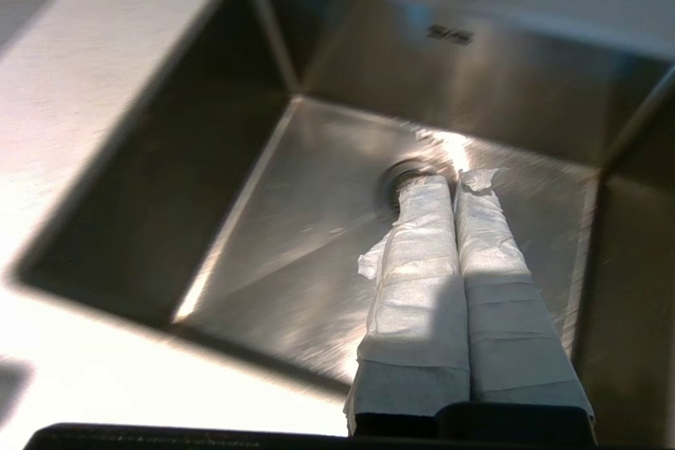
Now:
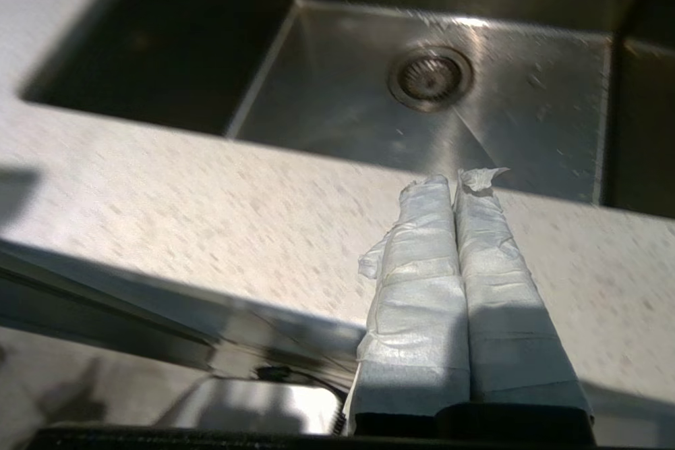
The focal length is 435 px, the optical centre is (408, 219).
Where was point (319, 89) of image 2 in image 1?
[308, 198]
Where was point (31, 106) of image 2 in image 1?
[20, 291]
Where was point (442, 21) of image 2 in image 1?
[432, 135]
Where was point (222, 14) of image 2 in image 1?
[216, 132]
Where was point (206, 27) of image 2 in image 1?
[200, 150]
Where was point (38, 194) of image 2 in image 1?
[22, 403]
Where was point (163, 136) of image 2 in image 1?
[151, 344]
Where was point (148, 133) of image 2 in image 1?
[137, 339]
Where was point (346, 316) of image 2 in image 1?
out of view
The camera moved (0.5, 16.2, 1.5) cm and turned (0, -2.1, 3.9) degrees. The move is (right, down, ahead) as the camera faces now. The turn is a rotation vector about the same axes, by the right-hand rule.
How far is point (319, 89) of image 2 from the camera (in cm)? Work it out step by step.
In image 1: (308, 198)
Lens distortion: small
Without the rotation = (308, 198) rotated by (0, 2.1, -3.9) degrees = (323, 204)
Disparity in y = 204 - 89 = 115 px
Pixels from centre = 204 - 219 = -15 px
Depth = (focal length * move down - pixels from centre * move ahead) / disparity = (435 * 16.2 - (-15) * 1.5) / 115 = (7047 - (-22.5)) / 115 = 7069.5 / 115 = 61.5 cm
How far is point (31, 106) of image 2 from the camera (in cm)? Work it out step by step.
In image 1: (20, 291)
Lens distortion: too large to triangulate
Estimated depth ≈ 32.8 cm
